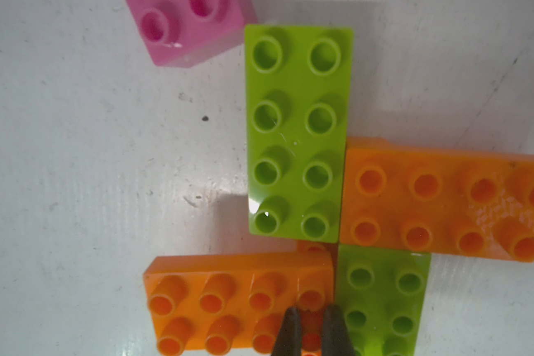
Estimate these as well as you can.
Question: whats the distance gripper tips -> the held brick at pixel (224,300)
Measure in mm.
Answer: Around 26 mm to the held brick at pixel (224,300).

